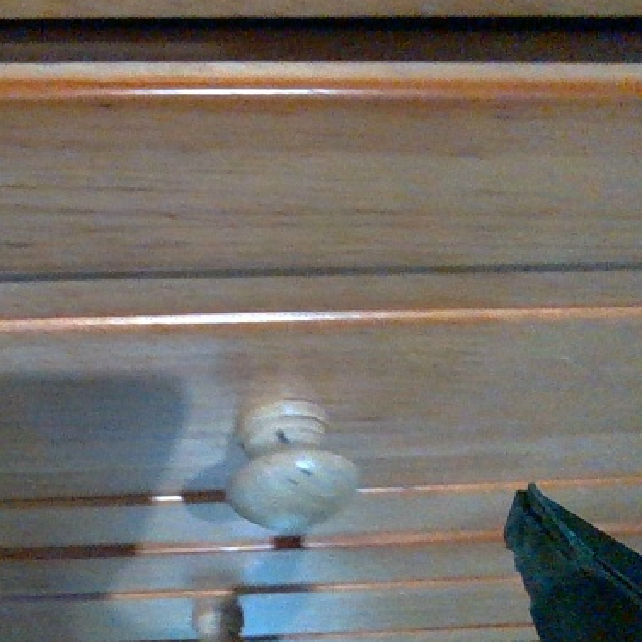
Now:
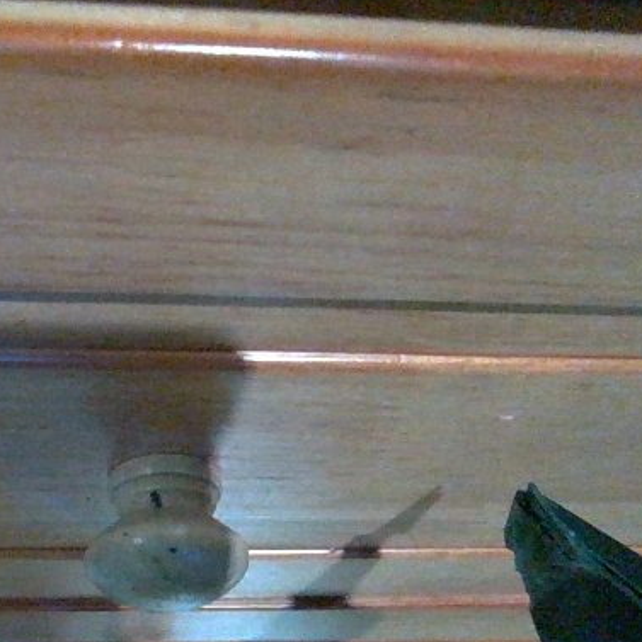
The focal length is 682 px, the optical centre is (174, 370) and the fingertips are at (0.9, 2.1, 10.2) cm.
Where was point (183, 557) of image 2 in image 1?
[316, 478]
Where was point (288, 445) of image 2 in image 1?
[388, 389]
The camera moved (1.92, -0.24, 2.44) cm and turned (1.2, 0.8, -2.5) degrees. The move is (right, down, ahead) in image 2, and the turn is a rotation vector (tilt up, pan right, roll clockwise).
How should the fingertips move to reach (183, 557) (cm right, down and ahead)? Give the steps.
Match in image 1: (316, 478)
Lens distortion: small
With the camera's turn undone = (316, 478) rotated by (-1.2, -0.8, 2.5) degrees = (301, 498)
Shift in x = 301 − 183 = 118 px
Pixels from centre = 301 − 174 = 127 px
Depth = (focal length × move right − pixels from centre × move ahead) ÷ shift = (682 × 1.92 − 127 × 2.44) ÷ 118 = (1309.44 − 309.88) ÷ 118 = 999.56 ÷ 118 = 8.5 cm
Right of the camera = (x − centre x) × depth ÷ focal length = (183 − 174) × 8.5 ÷ 682 = 0.1 cm
Down from the camera = (y − centre y) × depth ÷ focal length = (557 − 370) × 8.5 ÷ 682 = 2.3 cm
From the fingertips = (right, down, depth) − fingertips = (0.1, 2.3, 8.5) − (0.9, 2.1, 10.2) = (-0.8, 0.2, -1.7) cm
Is that point where the fingertips would close? yes
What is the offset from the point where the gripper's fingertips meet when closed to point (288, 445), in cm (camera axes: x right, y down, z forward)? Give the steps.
Match in image 1: (388, 389)
Lens distortion: small
With the camera's turn undone = (388, 389) rotated by (-1.2, -0.8, 2.5) degrees = (376, 412)
Shift in x = 376 − 288 = 88 px
Pixels from centre = 376 − 174 = 202 px
Depth = (focal length × move right − pixels from centre × move ahead) ÷ shift = (682 × 1.92 − 202 × 2.44) ÷ 88 = (1309.44 − 492.88) ÷ 88 = 816.56 ÷ 88 = 9.3 cm
Right of the camera = (x − centre x) × depth ÷ focal length = (288 − 174) × 9.3 ÷ 682 = 1.6 cm
Down from the camera = (y − centre y) × depth ÷ focal length = (445 − 370) × 9.3 ÷ 682 = 1.0 cm
From the fingertips = (right, down, depth) − fingertips = (1.6, 1.0, 9.3) − (0.9, 2.1, 10.2) = (0.7, -1.1, -0.9) cm
Is that point where the fingertips would close? maybe
